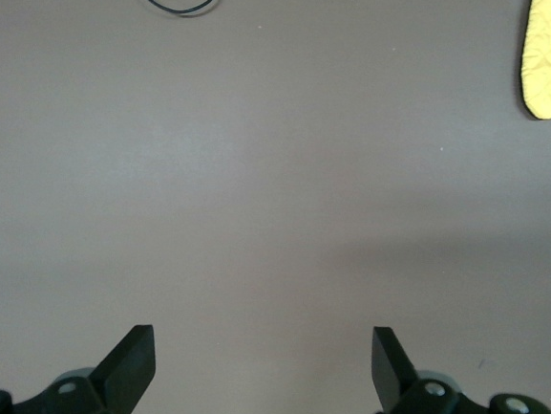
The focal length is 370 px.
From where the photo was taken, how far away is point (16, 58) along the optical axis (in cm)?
62.2

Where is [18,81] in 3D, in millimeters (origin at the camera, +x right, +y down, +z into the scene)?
(-427, -208, 625)

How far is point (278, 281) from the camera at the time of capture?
0.63 meters

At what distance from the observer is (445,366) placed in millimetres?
630

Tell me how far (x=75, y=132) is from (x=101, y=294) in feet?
0.92

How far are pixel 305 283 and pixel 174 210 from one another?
253 millimetres

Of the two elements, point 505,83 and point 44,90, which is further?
point 44,90

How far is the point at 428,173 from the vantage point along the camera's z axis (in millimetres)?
603

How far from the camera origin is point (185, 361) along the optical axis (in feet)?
2.14

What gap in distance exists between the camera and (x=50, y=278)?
65.2 cm

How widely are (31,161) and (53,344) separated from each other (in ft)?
1.06

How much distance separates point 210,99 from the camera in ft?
2.00

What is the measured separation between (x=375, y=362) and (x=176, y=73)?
58.1cm

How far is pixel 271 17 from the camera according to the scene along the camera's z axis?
59.5cm

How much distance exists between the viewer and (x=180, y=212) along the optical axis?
62.9 cm

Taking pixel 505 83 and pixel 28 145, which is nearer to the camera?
pixel 505 83

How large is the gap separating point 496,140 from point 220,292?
525mm

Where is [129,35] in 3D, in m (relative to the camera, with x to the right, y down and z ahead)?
(-0.239, -0.279, 0.609)

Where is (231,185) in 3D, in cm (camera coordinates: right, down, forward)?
(-7.3, -3.7, 62.0)

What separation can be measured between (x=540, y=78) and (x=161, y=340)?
0.76m
